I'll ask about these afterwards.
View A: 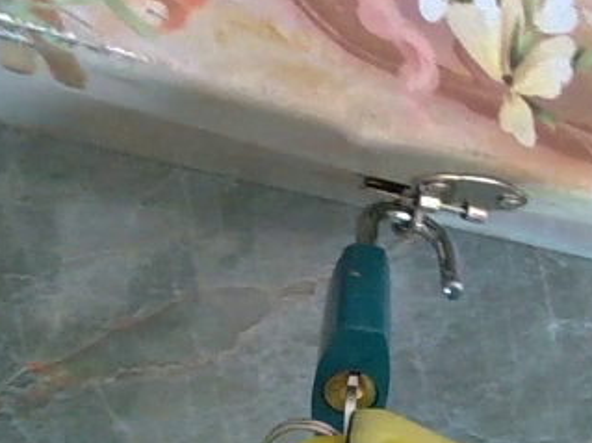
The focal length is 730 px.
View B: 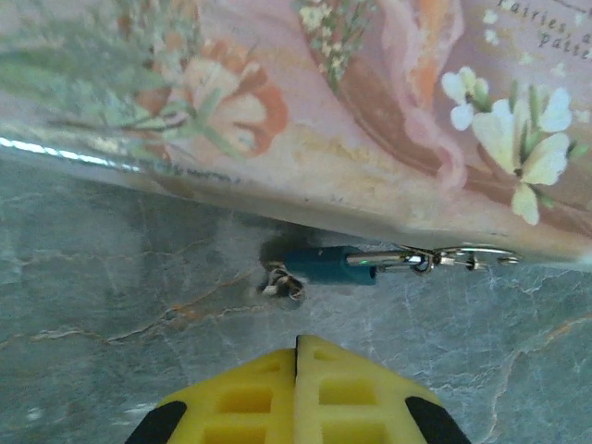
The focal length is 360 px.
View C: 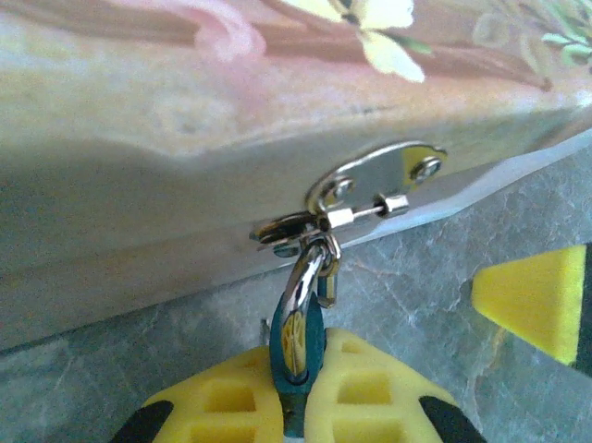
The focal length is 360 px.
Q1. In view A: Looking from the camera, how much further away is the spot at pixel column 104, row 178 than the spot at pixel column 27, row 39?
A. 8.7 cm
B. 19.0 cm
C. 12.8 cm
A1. A

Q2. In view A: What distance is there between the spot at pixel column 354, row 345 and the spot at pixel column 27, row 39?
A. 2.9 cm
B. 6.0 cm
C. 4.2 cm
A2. B

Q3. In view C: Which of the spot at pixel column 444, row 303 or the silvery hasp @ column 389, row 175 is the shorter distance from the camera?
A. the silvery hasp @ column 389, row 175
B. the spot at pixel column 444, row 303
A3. A

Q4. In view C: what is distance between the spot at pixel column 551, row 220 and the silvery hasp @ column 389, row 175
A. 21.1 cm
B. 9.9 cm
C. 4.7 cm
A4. A

